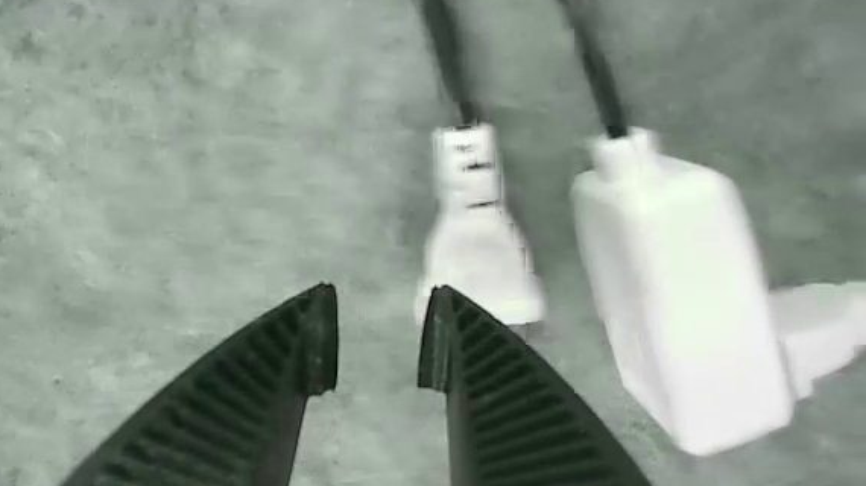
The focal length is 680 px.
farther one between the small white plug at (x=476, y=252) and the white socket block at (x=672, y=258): small white plug
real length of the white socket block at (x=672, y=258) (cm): 5.8
